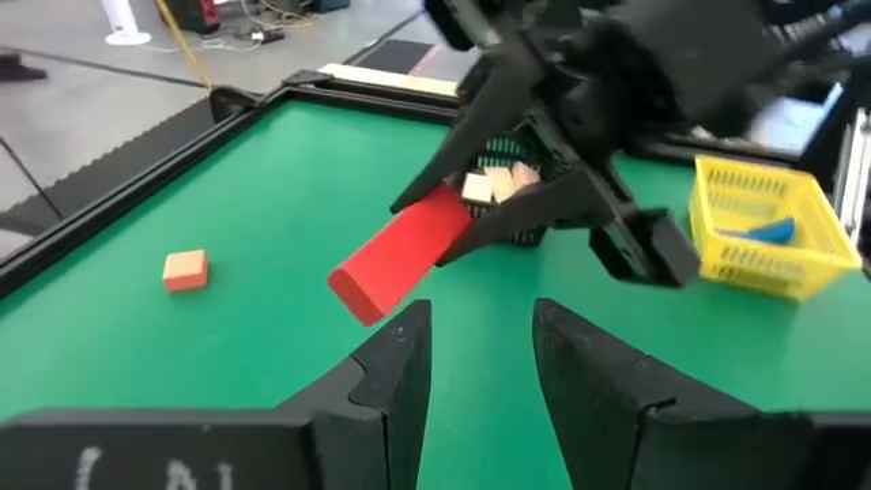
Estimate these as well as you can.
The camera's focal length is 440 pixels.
Q: Does the red bar at <395, 260> fit in 37 mm of space side to side? (Y/N)
A: Y
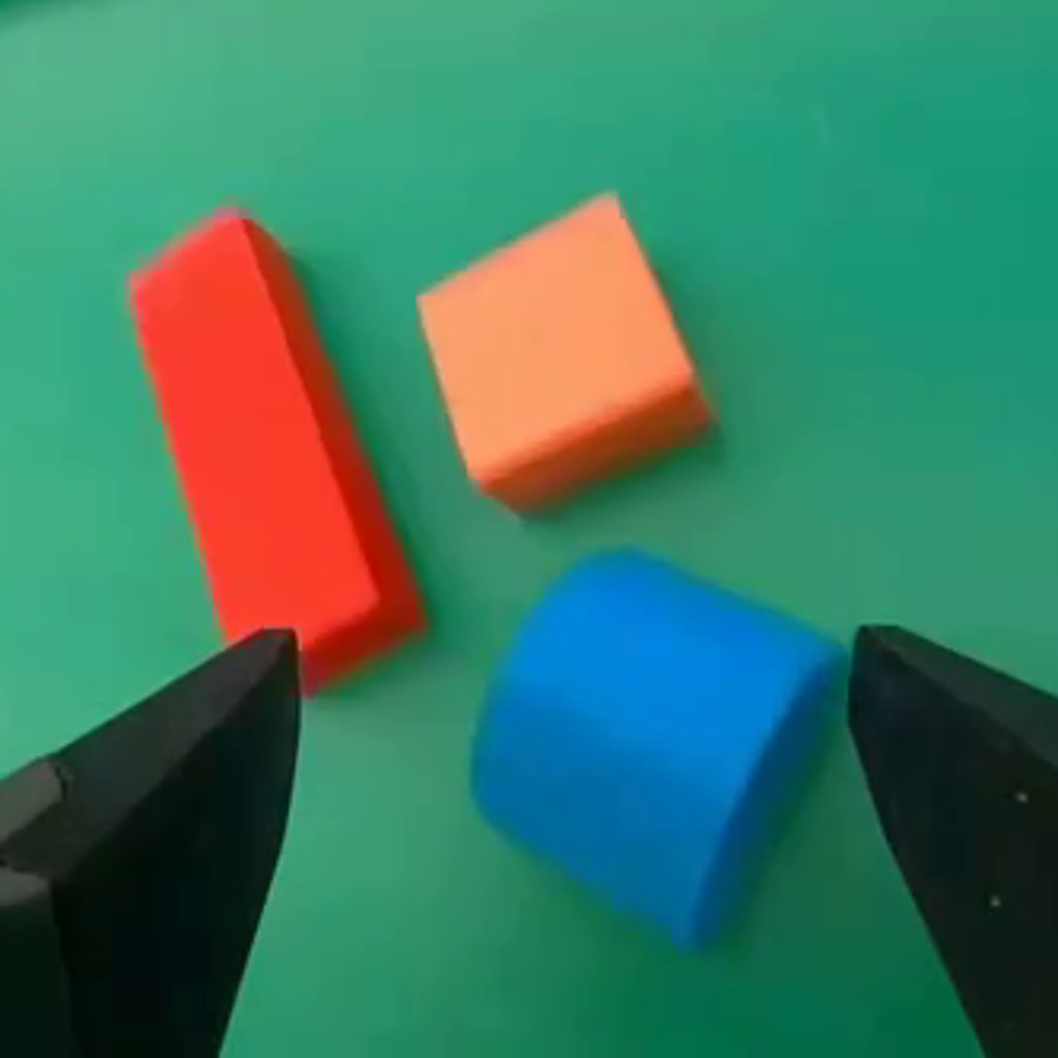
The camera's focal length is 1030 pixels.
Q: Does the orange cube at <560, 351> fit in 22 mm of space side to side? (Y/N)
A: N
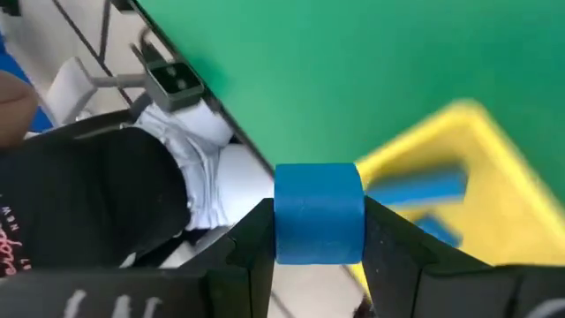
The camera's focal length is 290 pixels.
Q: Does the blue block at <319, 256> fit in 16 mm of space side to side? (Y/N)
A: N
